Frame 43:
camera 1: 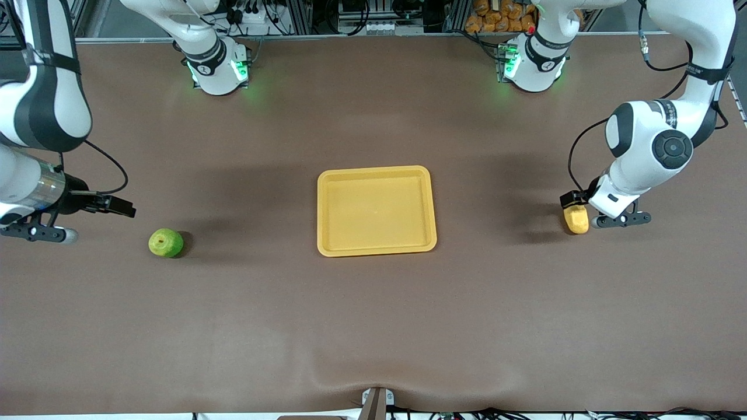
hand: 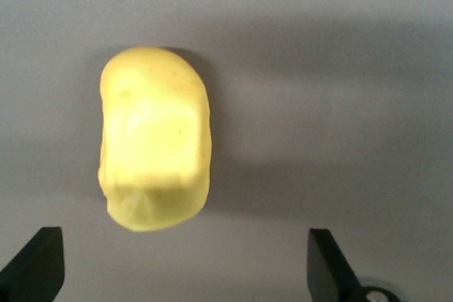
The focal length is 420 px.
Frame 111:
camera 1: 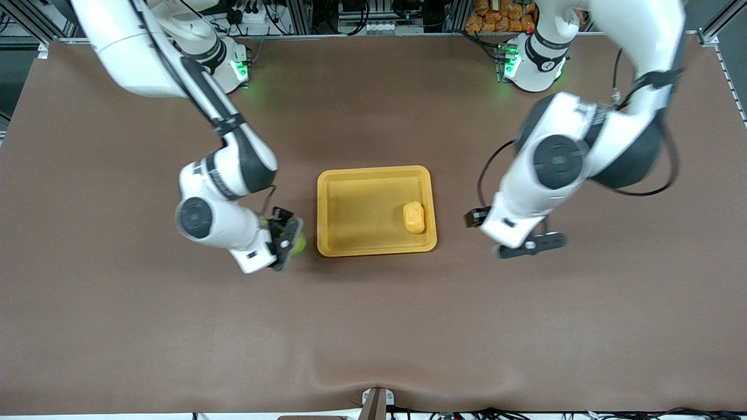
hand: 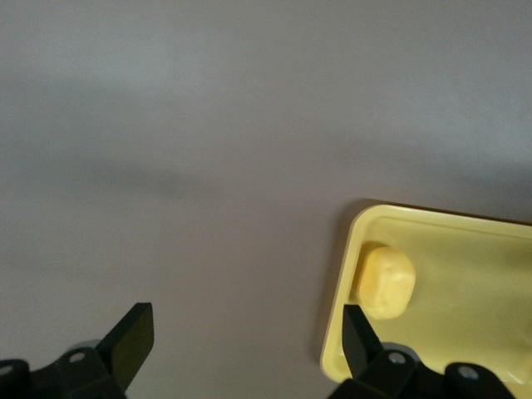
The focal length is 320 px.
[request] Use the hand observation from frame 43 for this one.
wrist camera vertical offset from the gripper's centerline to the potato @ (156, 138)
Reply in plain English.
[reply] Should be 4.2 centimetres up.
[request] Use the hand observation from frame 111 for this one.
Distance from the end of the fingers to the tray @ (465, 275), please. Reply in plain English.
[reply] Close to 36.3 centimetres.
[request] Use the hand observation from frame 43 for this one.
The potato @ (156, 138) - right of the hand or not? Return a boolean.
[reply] False
